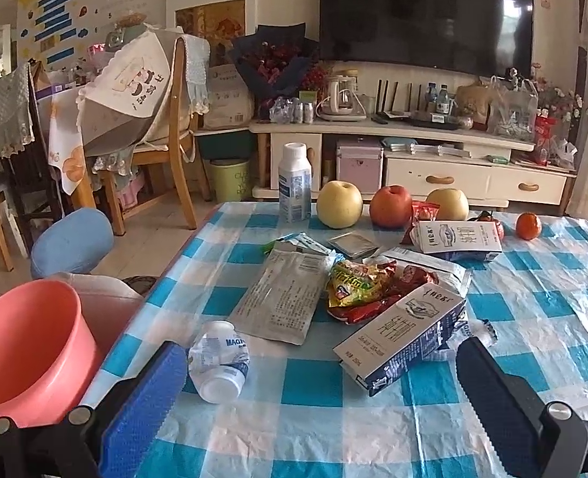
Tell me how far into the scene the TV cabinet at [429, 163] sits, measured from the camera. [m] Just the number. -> 1.479
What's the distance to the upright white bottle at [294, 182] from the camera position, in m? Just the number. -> 0.557
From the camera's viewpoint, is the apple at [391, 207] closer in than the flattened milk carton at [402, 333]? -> Nope
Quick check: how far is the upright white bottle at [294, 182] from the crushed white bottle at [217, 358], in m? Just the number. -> 0.339
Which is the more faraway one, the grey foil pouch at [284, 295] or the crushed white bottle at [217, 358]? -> grey foil pouch
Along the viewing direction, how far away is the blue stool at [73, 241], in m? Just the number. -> 0.622
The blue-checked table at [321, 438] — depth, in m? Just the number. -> 0.240
